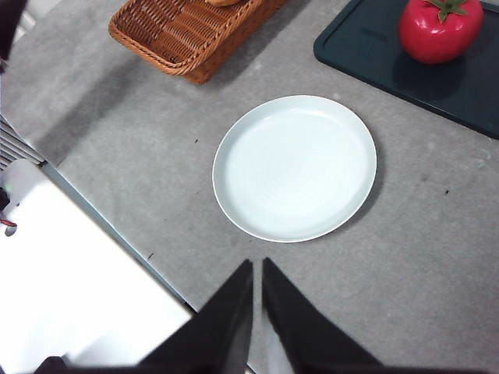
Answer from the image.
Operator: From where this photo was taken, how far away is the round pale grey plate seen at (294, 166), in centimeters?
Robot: 40.8 cm
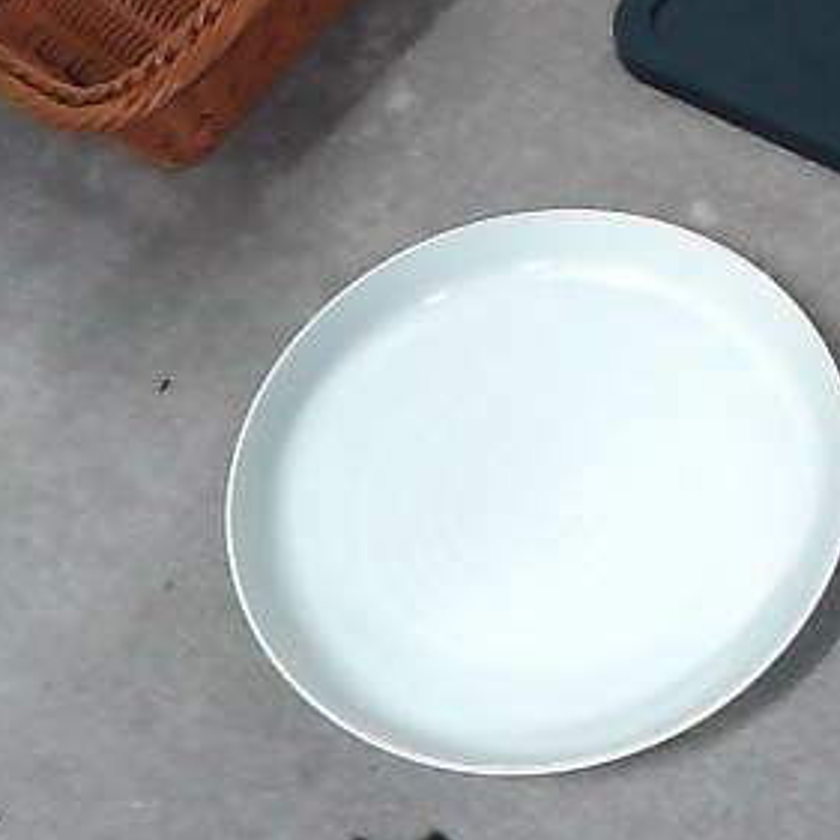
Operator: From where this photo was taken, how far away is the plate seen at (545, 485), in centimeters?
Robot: 40.7 cm
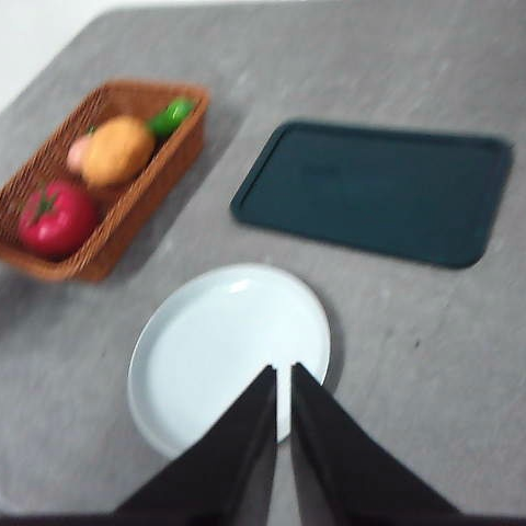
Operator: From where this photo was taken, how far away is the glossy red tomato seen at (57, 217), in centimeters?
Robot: 53.3 cm
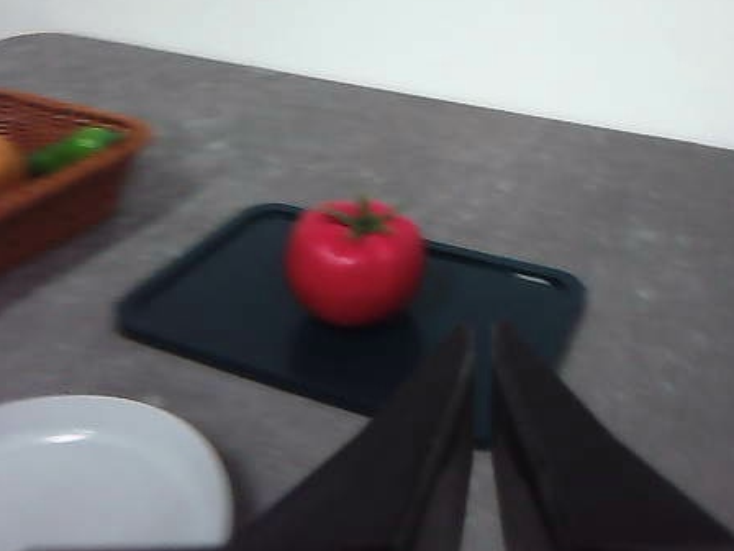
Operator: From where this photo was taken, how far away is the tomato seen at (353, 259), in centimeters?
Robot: 42.1 cm
